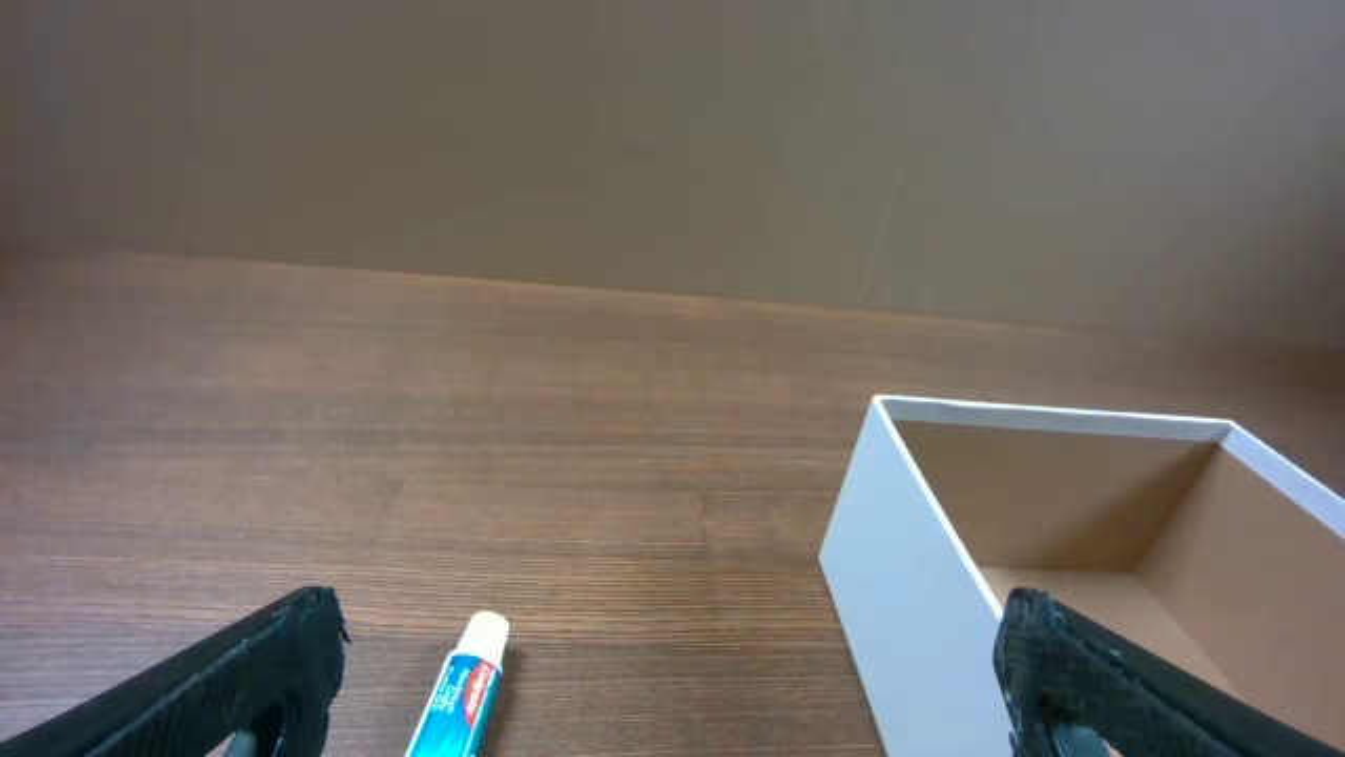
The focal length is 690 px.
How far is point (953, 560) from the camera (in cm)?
22.4
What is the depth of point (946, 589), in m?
0.227
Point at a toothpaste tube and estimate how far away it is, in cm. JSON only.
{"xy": [469, 676], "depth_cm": 24.8}
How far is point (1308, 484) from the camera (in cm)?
28.8
